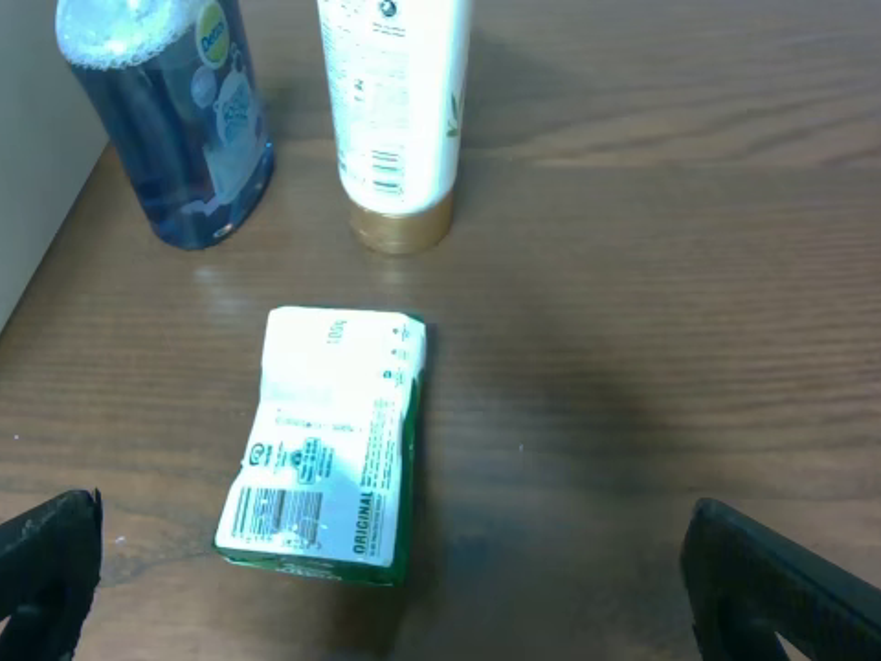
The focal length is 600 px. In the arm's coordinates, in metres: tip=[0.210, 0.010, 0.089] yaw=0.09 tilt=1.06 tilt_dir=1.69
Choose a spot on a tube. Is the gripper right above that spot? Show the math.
Tube: pixel (391, 39)
Where the gripper would land: (407, 645)
Offset right in the image ≈ 0.001 m
Offset up in the image ≈ 0.152 m
Image right, in the arm's axes = (cos(yaw), sin(yaw)) = (cos(0.09), sin(0.09)) = (0.996, 0.090)
Image up, in the arm's axes = (-sin(yaw), cos(yaw)) = (-0.090, 0.996)
Move = offset right × image right + offset up × image up = 0.001 × (0.996, 0.090) + 0.152 × (-0.090, 0.996) = (-0.013, 0.151) m
Goal = tip + move = (0.210, 0.010) + (-0.013, 0.151) = (0.197, 0.161) m
Distance to move = √((-0.013)² + 0.151²) = 0.152 m
Lined up (within 0.02 m)? 0.152 ≥ 0.02, so no
